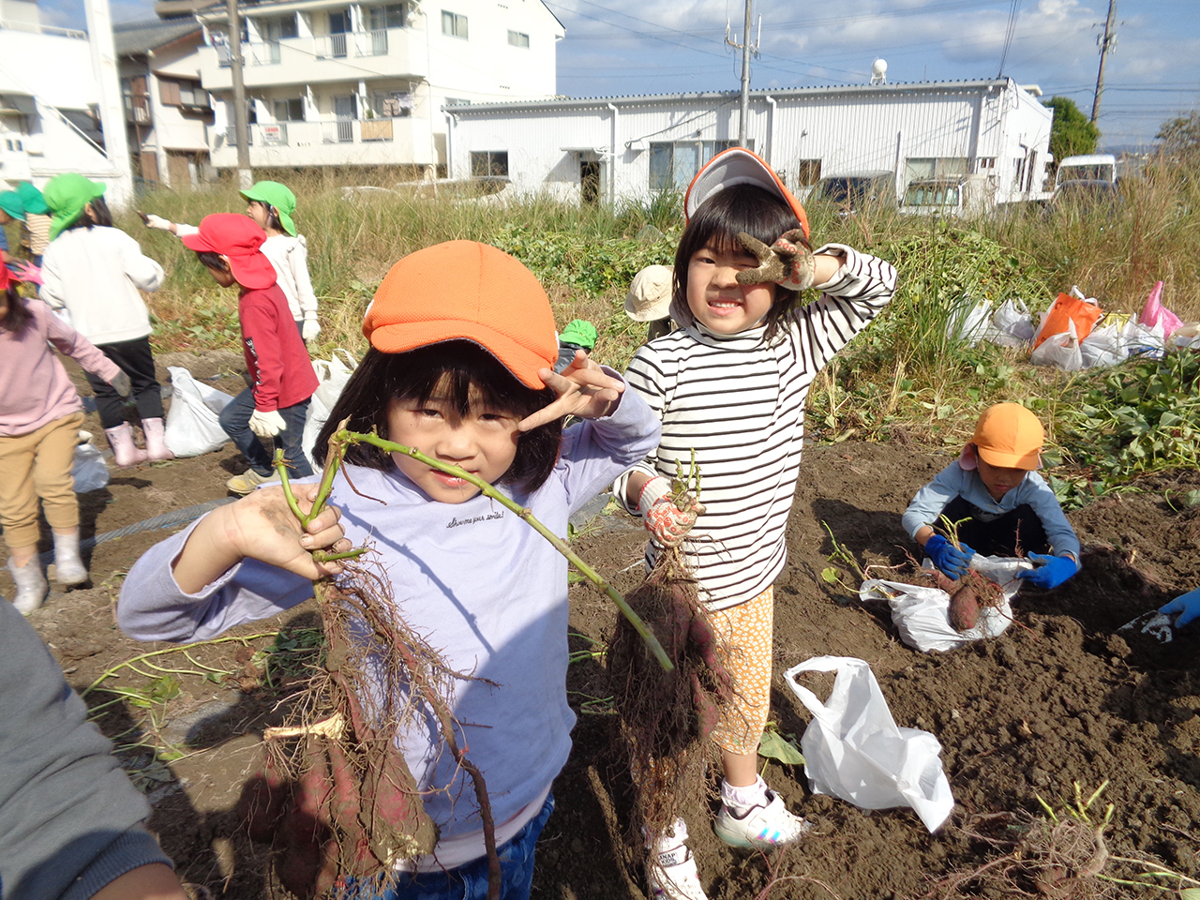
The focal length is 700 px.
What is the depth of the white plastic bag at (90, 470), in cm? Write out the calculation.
Endpoints: (86, 443), (86, 492)
Physical span ≈ 31.6 cm
Apparent span = 492 - 443 = 49 px
Depth = focal length · physical span / apparent span = 700 · 31.6 / 49 = 451.4 cm
